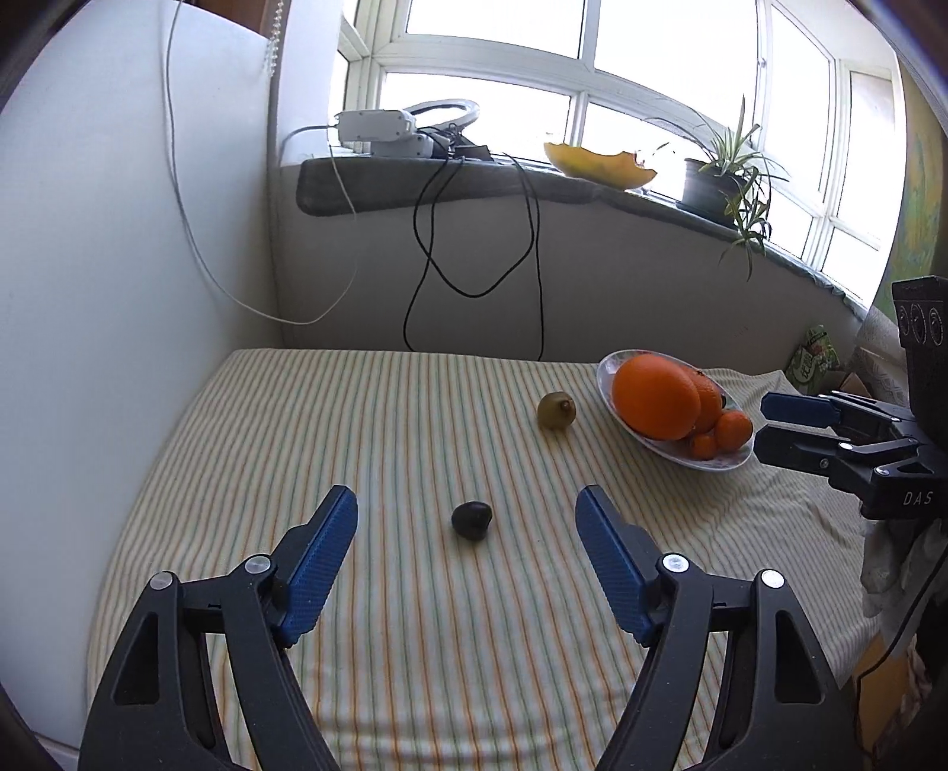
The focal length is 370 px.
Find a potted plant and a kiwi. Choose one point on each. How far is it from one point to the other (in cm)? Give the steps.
Potted plant: at (729, 191), depth ≈ 42.3 cm
Kiwi: at (557, 408), depth ≈ 29.0 cm
Gap across the image ≈ 50.9 cm
Depth gap = 42.3 − 29.0 = 13.3 cm
Straight-line distance = √(gap across the image² + depth gap²) = √(50.9² + 13.3²) = 52.6 cm
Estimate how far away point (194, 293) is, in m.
0.27
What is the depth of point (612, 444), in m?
0.30
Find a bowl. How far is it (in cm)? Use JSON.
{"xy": [722, 459], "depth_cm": 26.1}
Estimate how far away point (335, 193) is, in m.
0.41
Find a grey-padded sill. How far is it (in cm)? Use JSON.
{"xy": [377, 183], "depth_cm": 41.4}
